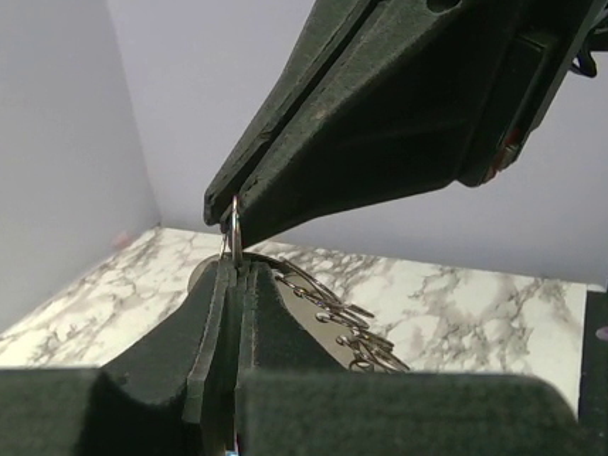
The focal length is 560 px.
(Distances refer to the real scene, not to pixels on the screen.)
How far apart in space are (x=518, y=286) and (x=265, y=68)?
460 mm

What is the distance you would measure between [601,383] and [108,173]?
2.479 ft

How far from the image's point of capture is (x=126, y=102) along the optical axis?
3.078 feet

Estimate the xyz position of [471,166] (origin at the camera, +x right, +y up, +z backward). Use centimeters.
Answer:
(5.2, 1.9, -17.6)

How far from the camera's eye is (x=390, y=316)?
705 mm

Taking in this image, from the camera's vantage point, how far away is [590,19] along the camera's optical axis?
148mm

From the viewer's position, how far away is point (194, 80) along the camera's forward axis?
873mm

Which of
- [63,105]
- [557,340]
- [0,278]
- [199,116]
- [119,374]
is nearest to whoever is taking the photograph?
[119,374]

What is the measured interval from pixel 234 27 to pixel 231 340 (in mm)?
776

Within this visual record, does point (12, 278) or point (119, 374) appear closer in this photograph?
point (119, 374)

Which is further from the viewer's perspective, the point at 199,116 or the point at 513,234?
the point at 199,116

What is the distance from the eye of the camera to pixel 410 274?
2.585ft

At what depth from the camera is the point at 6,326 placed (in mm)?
776

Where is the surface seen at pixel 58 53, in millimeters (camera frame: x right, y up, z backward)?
(-368, 262, -797)

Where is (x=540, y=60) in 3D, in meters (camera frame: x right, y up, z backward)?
(0.062, 0.044, -0.147)

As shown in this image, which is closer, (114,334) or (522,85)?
(522,85)

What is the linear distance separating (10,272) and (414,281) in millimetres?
572

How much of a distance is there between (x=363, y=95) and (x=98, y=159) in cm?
83.7

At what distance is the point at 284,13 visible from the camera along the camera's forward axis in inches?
29.88

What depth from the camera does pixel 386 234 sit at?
0.846m

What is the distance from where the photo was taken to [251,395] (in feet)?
0.111

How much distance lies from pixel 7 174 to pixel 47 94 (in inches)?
5.33

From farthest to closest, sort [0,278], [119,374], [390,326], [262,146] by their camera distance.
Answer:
[0,278] > [390,326] > [262,146] > [119,374]
